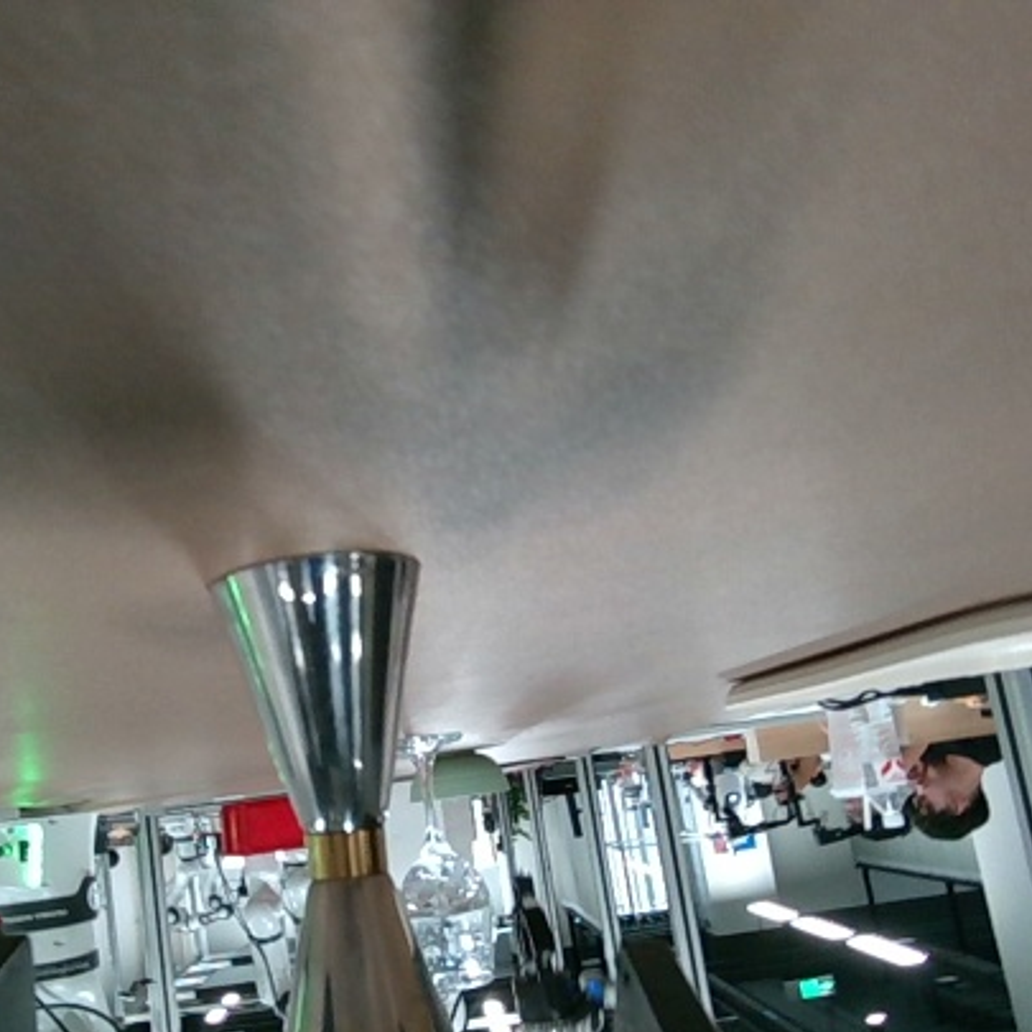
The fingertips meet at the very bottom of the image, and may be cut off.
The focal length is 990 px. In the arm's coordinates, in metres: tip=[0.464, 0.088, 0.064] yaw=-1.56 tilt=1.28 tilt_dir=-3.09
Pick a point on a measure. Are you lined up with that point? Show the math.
Measure: pixel (322, 689)
Spot straight below the gripper: (325, 995)
Error right in the picture ≈ 0.007 m
Error up in the picture ≈ -0.002 m
Picture right, in the arm's axes = (cos(yaw), sin(yaw)) = (cos(-1.56), sin(-1.56)) = (0.011, -1.000)
Picture up, in the arm's axes = (-sin(yaw), cos(yaw)) = (1.000, 0.011)
Move = error right × picture right + error up × picture up = 0.007 × (0.011, -1.000) + (-0.002) × (1.000, 0.011) = (-0.002, -0.007) m
Goal = tip + move = (0.464, 0.088) + (-0.002, -0.007) = (0.462, 0.081) m
Distance to move = √((-0.002)² + (-0.007)²) = 0.007 m
Lined up (within 0.02 m)? 0.007 < 0.02, so yes
